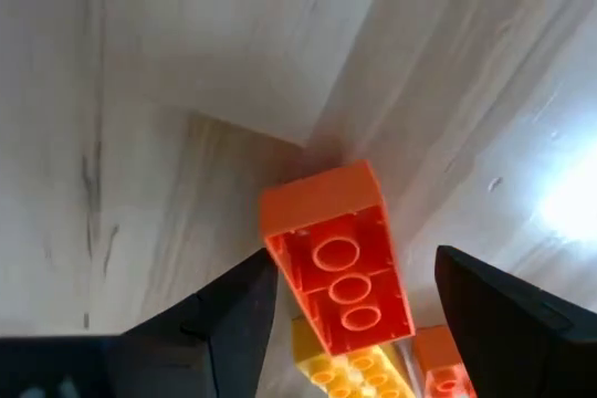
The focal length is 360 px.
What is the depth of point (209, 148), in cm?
9.7
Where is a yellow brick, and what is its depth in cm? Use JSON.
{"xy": [347, 370], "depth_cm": 14.3}
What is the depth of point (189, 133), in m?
0.094
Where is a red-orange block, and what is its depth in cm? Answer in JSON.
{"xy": [336, 271], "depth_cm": 9.8}
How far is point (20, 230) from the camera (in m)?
0.104
